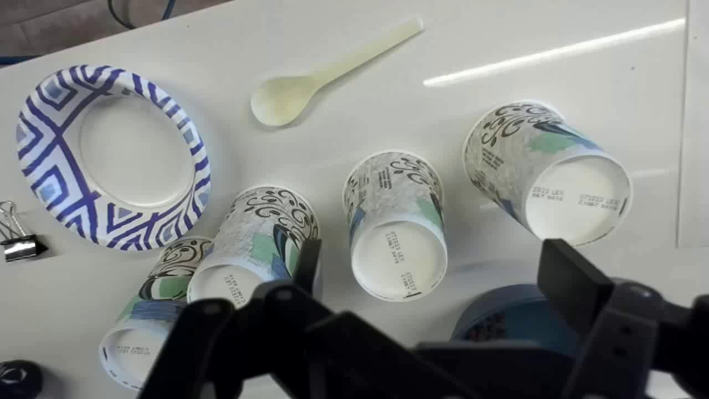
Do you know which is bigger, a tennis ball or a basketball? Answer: A basketball.
The patterned paper bowl at (138,155) is how far from the camera? Answer: about 35 centimeters
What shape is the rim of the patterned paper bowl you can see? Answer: The bowl's rim is round.
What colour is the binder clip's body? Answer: The binder clip's body is black.
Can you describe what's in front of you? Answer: I see a white table with four patterned paper cups, a blue and white paper bowl, a pale spoon, a binder clip and part of a blue round object, with my black gripper at the bottom edge.
Length of the straight line joining the spoon at (332,71) and the patterned paper bowl at (138,155)? Answer: about 19 centimeters
